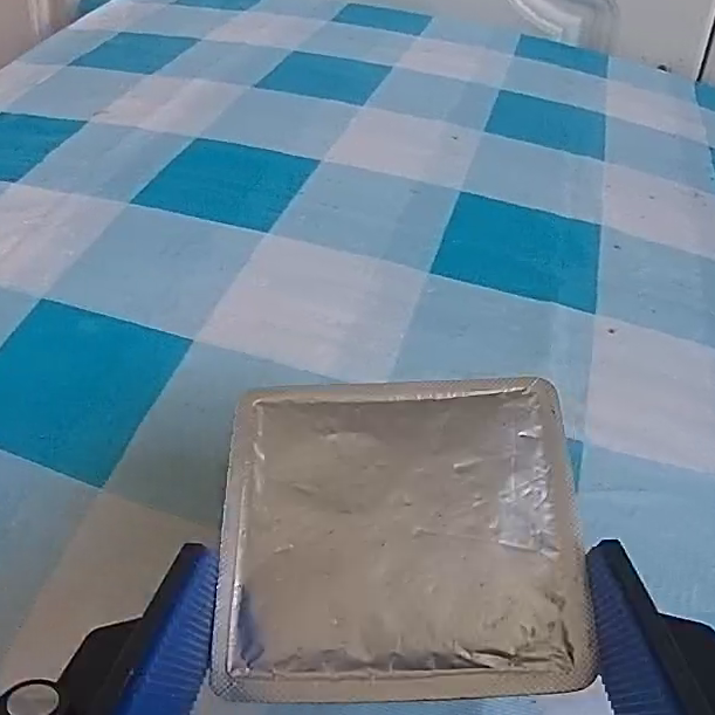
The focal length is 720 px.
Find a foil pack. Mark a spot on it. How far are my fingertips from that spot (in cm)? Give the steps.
Where the fingertips would meet: at (415, 573), depth ≈ 12.9 cm
Foil pack: at (400, 538), depth ≈ 11.9 cm
Ahead = object depth - fingertip depth = 11.9 - 12.9 = -1.0 cm
Right of the fingertips ≈ -0.3 cm
Down from the fingertips ≈ -0.9 cm
Distance = sqrt(ahead^2 + right^2 + down^2) = sqrt((-1.0)^2 + (-0.3)^2 + (-0.9)^2) = 1.4 cm
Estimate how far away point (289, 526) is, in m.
0.121
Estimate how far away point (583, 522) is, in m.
0.173
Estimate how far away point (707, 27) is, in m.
0.388
